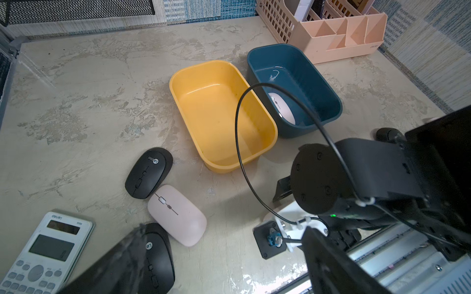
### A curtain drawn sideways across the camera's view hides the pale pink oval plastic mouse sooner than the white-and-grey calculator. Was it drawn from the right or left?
Right

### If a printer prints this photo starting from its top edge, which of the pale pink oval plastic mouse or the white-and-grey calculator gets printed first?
The pale pink oval plastic mouse

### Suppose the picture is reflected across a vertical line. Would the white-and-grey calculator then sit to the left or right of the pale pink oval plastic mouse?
Right

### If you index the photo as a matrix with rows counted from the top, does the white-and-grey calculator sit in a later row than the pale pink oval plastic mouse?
Yes

